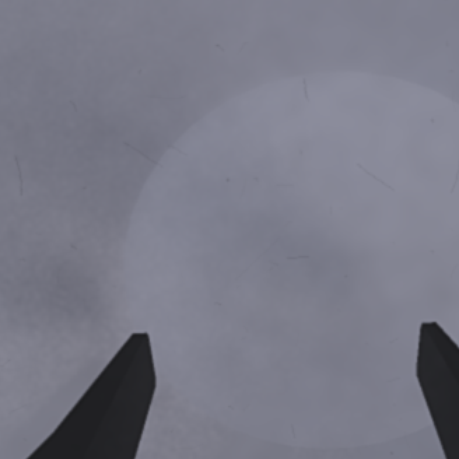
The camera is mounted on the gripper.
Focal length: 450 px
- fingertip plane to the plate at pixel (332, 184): 0.014 metres
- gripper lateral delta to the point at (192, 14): 0.016 metres left
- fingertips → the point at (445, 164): 0.051 metres
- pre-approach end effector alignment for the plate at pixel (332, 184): 0.010 metres right; 0.032 metres up
